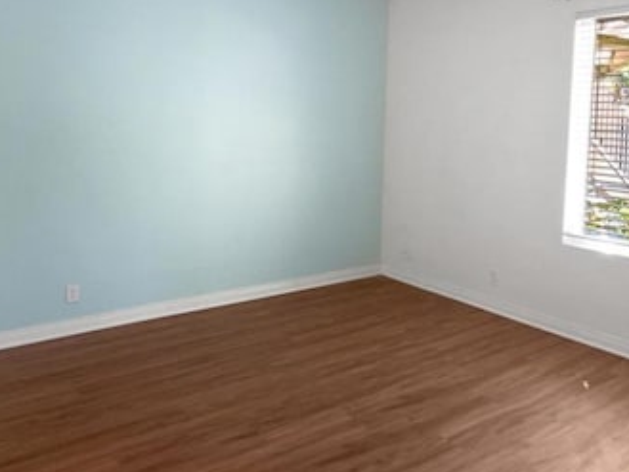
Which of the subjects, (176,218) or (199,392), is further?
(176,218)

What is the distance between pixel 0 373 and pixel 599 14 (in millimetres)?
4273

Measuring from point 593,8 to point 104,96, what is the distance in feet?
10.7

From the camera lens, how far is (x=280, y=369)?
12.5ft

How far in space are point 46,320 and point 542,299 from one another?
345 centimetres

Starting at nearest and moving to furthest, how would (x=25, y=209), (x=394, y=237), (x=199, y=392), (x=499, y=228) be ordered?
(x=199, y=392)
(x=25, y=209)
(x=499, y=228)
(x=394, y=237)

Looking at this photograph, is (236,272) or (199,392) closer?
(199,392)

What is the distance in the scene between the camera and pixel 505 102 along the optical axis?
4868 mm

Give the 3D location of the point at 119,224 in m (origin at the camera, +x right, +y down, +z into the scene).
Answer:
(-1.36, -0.07, 4.59)

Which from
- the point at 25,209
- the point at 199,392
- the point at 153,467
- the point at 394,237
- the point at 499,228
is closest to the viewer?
the point at 153,467

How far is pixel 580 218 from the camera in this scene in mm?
4528

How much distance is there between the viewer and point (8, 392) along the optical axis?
11.4 ft

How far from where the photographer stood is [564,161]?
4.46m

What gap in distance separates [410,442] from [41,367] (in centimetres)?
225

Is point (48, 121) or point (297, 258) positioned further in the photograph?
point (297, 258)

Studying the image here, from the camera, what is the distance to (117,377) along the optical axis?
12.1 feet

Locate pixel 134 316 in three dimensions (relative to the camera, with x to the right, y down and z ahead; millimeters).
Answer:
(-1300, 591, 4729)

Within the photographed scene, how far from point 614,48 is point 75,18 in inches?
138

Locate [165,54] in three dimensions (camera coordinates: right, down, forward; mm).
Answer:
(-1048, -1272, 4692)

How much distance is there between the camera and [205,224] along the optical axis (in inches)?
198

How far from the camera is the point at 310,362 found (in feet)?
13.0

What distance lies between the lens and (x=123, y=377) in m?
3.70

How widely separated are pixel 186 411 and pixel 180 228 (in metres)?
1.92
